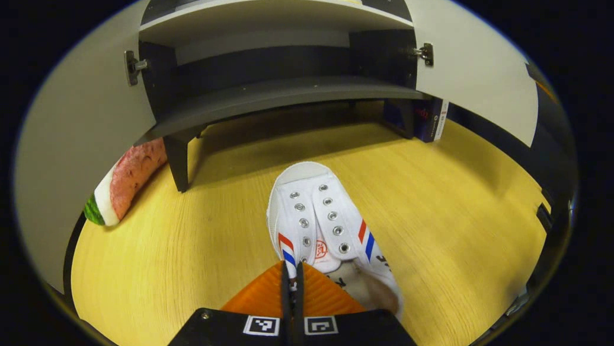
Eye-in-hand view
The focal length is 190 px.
Input: Which of these two is further from the camera: the point at (243, 246), the point at (428, 91)?
Output: point at (428, 91)
Input: Q: distance between the point at (263, 95) and the point at (283, 59) (meters)? Just the number.
Output: 0.261
Input: How far is the point at (423, 121) away from the point at (428, 91) (meters)? Just the number.
Output: 0.092
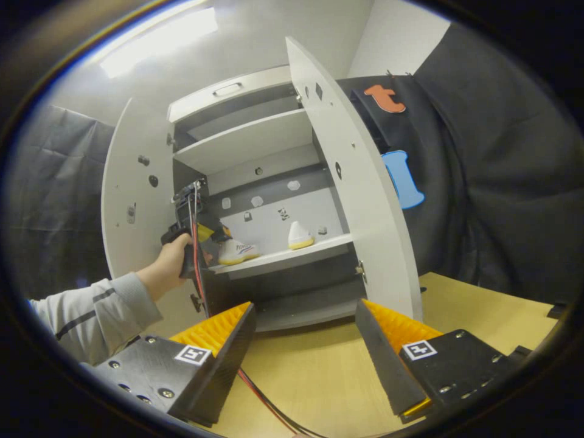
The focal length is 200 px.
Input: Which of these two is further from the camera: the point at (241, 112), the point at (160, 206)?
Output: point at (241, 112)
Input: Q: distance between the point at (160, 206) and the point at (390, 257) (meters)? Just the number.
Output: 0.549
Input: How far is the point at (378, 104) away from the point at (417, 231) (meters)? Just the number.
Output: 0.809
